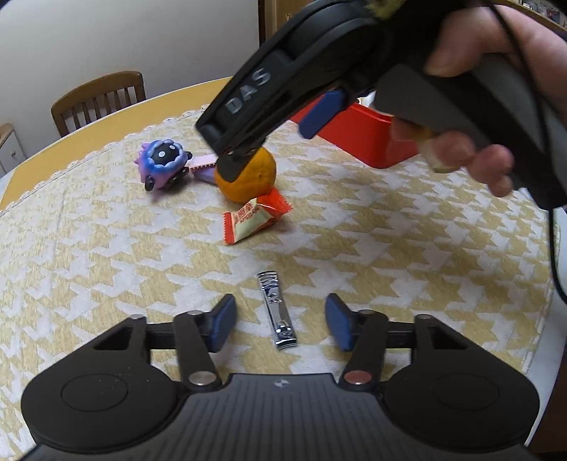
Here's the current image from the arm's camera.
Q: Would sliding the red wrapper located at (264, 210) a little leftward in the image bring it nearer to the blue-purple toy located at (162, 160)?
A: Yes.
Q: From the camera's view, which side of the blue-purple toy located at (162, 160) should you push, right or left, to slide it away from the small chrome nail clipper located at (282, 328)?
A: Right.
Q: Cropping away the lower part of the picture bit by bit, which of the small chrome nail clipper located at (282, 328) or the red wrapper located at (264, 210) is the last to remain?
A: The red wrapper.
